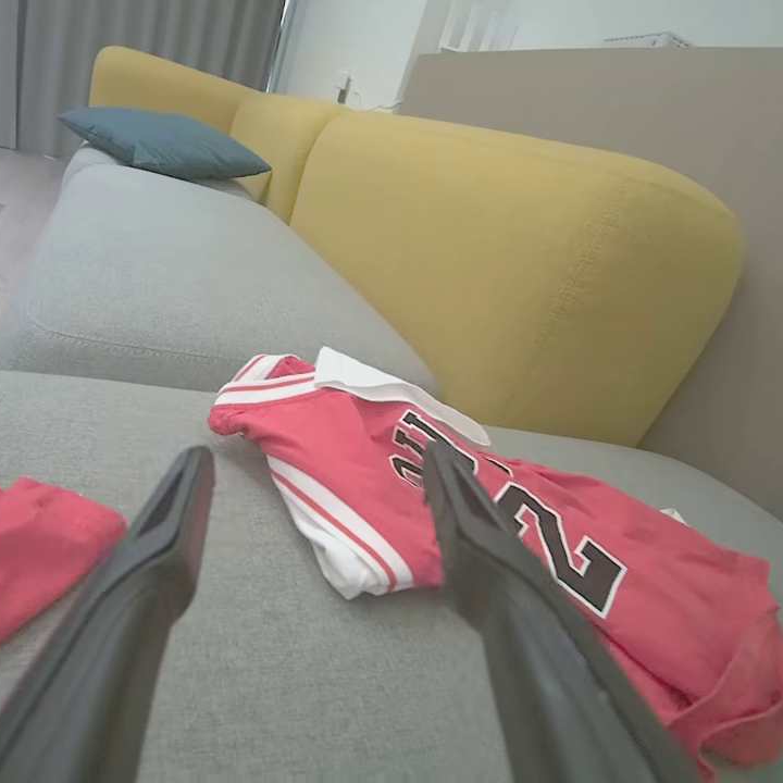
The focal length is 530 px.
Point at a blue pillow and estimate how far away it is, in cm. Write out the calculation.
Location: (157, 143)
Endpoints: (59, 116), (269, 168)
Span in pixels = sqrt((269 - 59)**2 + (168 - 116)**2) = 216 px
Physical span ~ 66.1 cm
Depth = focal length * physical span / span in pixels = 530 * 66.1 / 216 = 162.2 cm
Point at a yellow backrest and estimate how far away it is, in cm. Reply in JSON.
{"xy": [538, 253], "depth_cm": 66.8}
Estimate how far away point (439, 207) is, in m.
0.88
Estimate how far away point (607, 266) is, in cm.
62.8
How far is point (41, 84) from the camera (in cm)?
299.4
